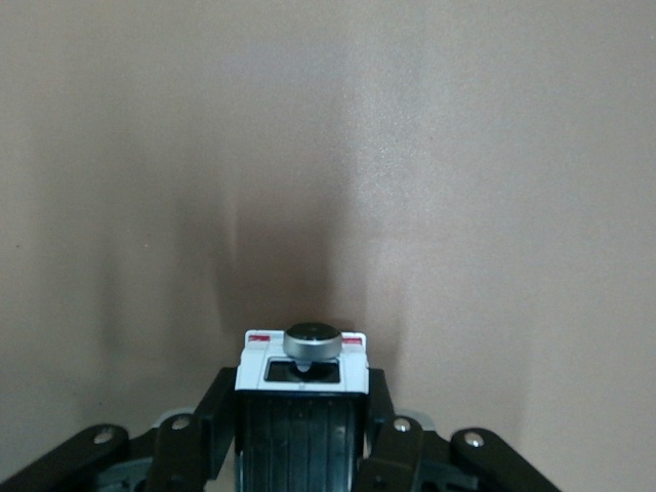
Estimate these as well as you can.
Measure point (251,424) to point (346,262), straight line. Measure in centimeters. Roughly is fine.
About 7 centimetres.
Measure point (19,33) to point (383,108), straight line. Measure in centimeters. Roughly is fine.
About 15 centimetres.
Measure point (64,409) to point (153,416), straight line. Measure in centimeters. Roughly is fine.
About 4 centimetres.
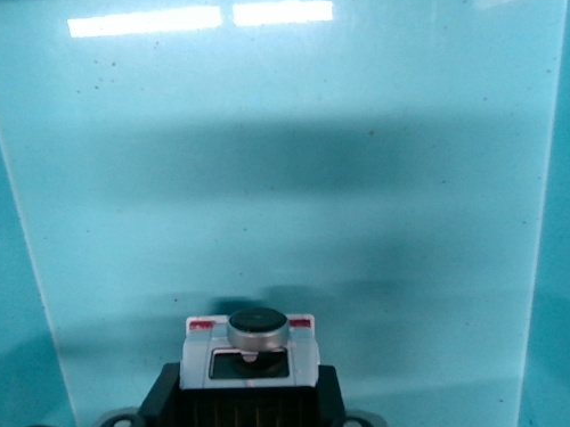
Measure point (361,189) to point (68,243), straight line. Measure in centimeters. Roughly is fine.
About 13 centimetres.
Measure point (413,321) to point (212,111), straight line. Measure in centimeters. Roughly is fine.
About 13 centimetres.
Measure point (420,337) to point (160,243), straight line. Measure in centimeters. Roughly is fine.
About 13 centimetres.
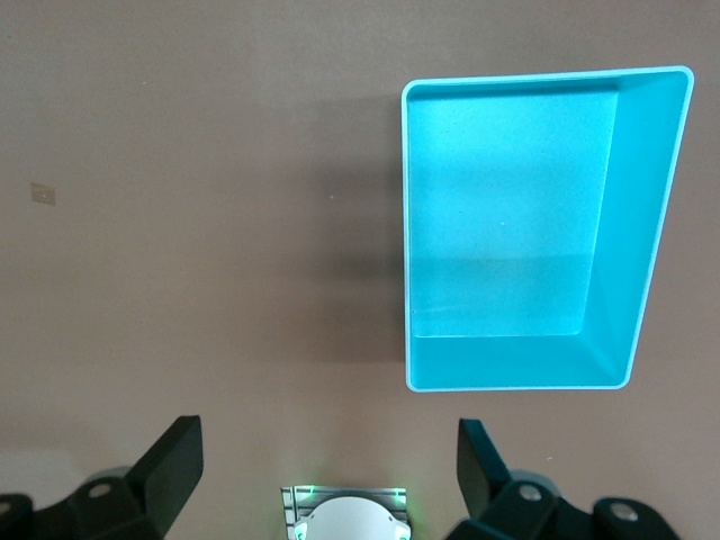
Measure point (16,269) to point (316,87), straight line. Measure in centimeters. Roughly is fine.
About 46 centimetres.
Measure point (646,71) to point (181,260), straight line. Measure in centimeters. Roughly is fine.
About 53 centimetres.
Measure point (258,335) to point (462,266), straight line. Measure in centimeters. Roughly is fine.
About 28 centimetres.
